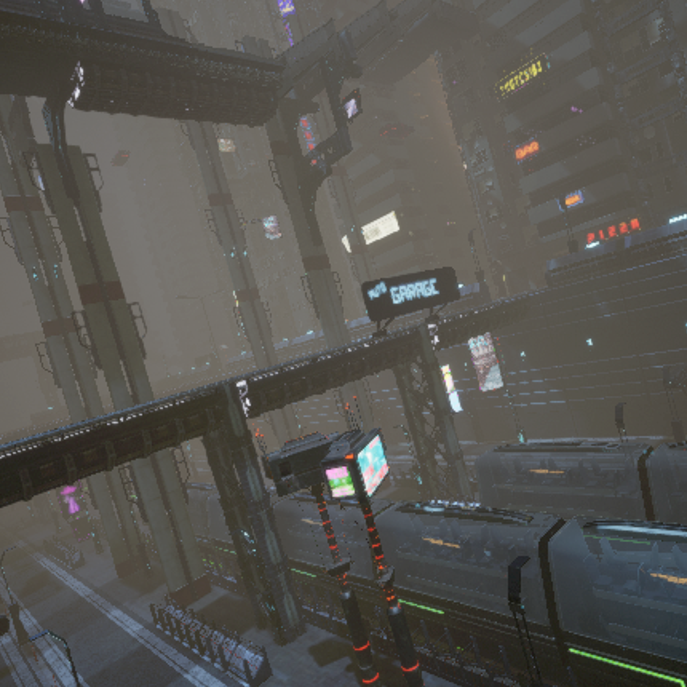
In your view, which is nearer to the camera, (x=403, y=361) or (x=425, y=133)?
(x=403, y=361)

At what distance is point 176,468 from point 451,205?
170ft

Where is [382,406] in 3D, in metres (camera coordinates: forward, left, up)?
(55.05, -4.39, -6.90)

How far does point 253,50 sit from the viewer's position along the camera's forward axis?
129 feet

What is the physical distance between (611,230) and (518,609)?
4205 cm

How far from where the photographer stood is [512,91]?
46.8 metres

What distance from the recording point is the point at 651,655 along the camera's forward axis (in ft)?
43.6

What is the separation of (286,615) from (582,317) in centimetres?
2830

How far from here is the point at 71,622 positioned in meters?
32.9

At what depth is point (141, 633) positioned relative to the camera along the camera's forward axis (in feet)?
93.4

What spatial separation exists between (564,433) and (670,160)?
24.5 m

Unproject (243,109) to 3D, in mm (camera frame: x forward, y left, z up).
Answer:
(32728, 6126, 14603)

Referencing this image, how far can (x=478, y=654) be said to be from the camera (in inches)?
690

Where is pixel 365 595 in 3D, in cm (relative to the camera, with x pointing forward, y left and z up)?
(2278, -103, -1133)

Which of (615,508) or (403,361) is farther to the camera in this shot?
(403,361)

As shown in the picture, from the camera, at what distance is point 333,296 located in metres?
40.2

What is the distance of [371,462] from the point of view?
15660 millimetres

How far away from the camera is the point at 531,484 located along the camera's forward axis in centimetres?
2444

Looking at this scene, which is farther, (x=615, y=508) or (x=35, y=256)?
(x=35, y=256)

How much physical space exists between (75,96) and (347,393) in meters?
24.8

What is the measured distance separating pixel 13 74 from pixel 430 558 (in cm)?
2963

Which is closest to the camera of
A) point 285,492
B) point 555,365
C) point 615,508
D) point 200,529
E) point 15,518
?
point 285,492

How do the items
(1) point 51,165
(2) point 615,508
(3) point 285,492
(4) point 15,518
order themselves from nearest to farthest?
(3) point 285,492 < (2) point 615,508 < (1) point 51,165 < (4) point 15,518
